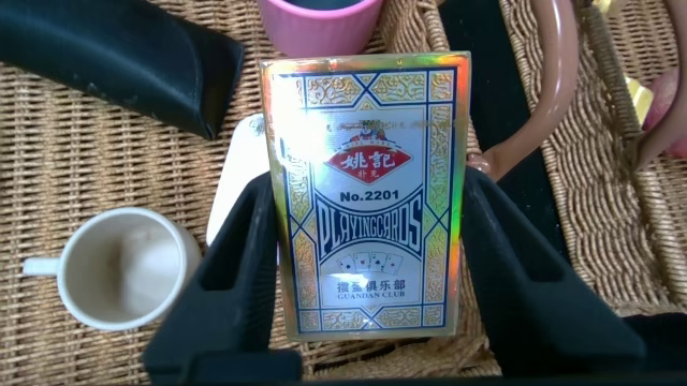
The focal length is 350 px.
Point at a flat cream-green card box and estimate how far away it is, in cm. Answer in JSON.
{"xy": [365, 107], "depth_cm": 10.3}
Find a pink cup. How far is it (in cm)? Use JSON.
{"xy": [317, 21], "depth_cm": 19.6}
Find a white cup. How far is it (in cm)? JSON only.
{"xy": [115, 266], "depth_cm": 18.7}
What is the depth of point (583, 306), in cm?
7.3
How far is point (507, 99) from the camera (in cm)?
26.8
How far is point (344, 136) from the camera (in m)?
0.10
